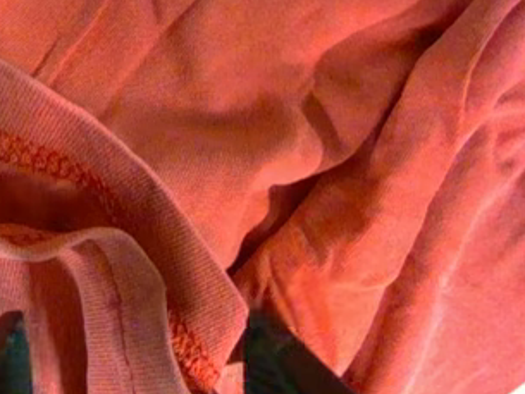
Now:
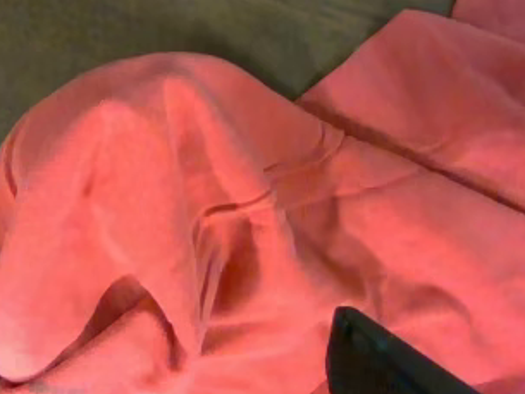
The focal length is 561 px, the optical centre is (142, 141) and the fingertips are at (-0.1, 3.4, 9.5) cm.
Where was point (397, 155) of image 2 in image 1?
out of view
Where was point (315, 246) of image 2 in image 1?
[188, 112]
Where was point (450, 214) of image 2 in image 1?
out of view
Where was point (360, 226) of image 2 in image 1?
[225, 43]
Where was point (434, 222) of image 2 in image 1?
out of view
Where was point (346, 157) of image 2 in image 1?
out of view
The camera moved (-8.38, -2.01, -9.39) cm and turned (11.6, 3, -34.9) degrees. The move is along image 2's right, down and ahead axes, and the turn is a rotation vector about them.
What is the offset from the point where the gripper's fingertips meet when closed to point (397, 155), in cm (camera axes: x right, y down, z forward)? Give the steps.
Match in image 1: out of view, so can't triangulate
Depth: about 27.7 cm
Right of the camera = (x - centre x) * depth / focal length = (397 - 142) * 27.7 / 561 = 12.6 cm
Down from the camera = (y - centre y) * depth / focal length = (155 - 141) * 27.7 / 561 = 0.7 cm
From the fingertips = (right, down, depth) - fingertips = (12.6, 0.7, 27.7) - (-0.1, 3.4, 9.5) = (12.7, -2.7, 18.2) cm
If I closed now, would that point be between the fingertips? no
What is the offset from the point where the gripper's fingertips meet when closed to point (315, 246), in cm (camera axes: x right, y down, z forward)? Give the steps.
Match in image 1: (188, 112)
Lens distortion: small
Without the rotation = (188, 112) rotated by (-11.6, -3, 34.9) degrees = (135, 243)
Shift in x = 135 - 315 = -180 px
Pixels from centre = 135 - 142 = -7 px
Depth = (focal length * move right - pixels from centre * move ahead) / shift = (561 * (-8.38) - (-7) * (-9.39)) / (-180) = (-4701.18 - 65.73) / (-180) = -4766.91 / (-180) = 26.5 cm
Right of the camera = (x - centre x) * depth / focal length = (315 - 142) * 26.5 / 561 = 8.2 cm
Down from the camera = (y - centre y) * depth / focal length = (246 - 141) * 26.5 / 561 = 5.0 cm
From the fingertips = (right, down, depth) - fingertips = (8.2, 5.0, 26.5) - (-0.1, 3.4, 9.5) = (8.3, 1.6, 17.0) cm
If I closed now, would that point be between the fingertips? no
